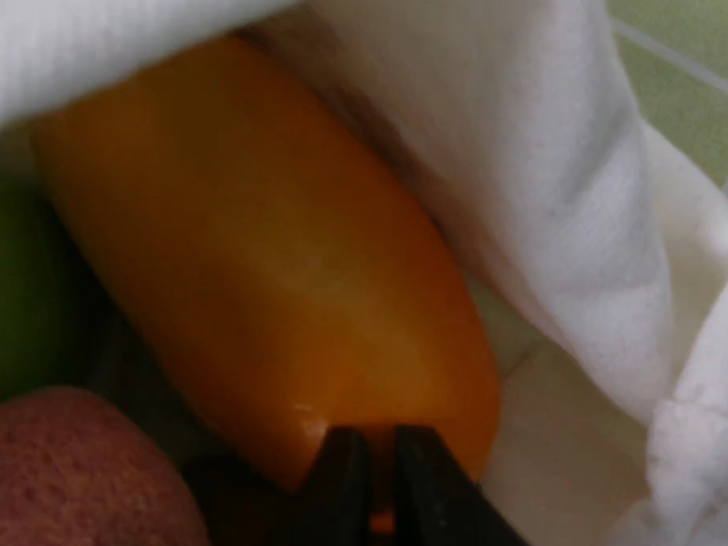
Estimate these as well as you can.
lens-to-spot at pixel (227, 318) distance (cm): 11.8
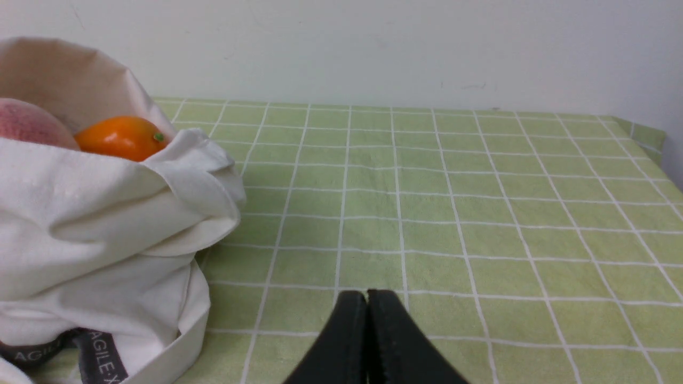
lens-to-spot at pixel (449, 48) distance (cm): 55.4
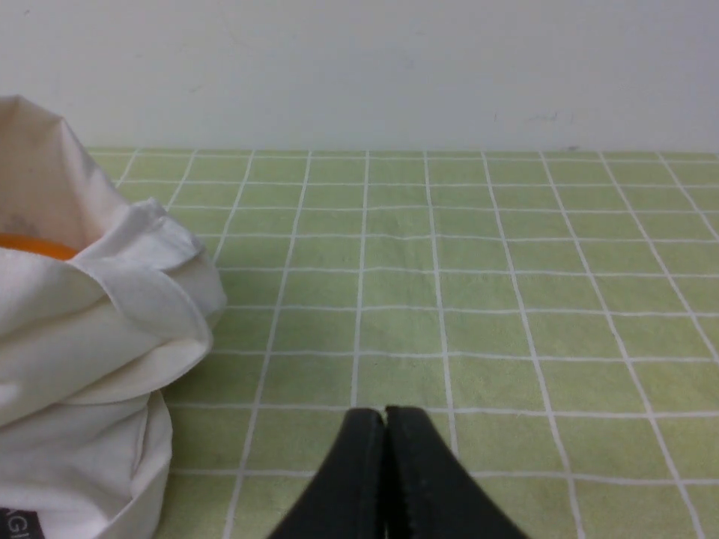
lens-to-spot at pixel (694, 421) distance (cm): 33.9
